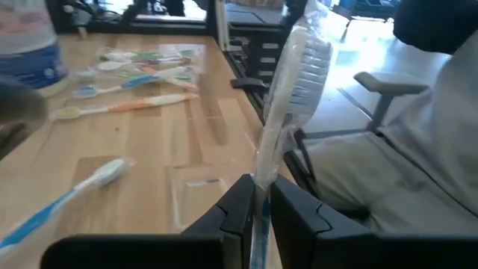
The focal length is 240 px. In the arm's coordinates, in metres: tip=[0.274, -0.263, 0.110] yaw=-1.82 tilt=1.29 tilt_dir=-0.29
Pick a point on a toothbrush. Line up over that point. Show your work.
Toothbrush: pixel (69, 113)
Where the gripper would land: (262, 179)
Offset right in the picture ≈ -0.228 m
Offset up in the picture ≈ 0.199 m
Picture right, in the arm's axes = (cos(yaw), sin(yaw)) = (cos(-1.82), sin(-1.82)) = (-0.247, -0.969)
Picture up, in the arm's axes = (-sin(yaw), cos(yaw)) = (0.969, -0.247)
Move = offset right × picture right + offset up × picture up = -0.228 × (-0.247, -0.969) + 0.199 × (0.969, -0.247) = (0.249, 0.172) m
New position = tip + move = (0.274, -0.263) + (0.249, 0.172) = (0.523, -0.091) m
Distance to move = √(0.249² + 0.172²) = 0.303 m
Lined up before moving (within 0.02 m)? 0.303 ≥ 0.02, so no
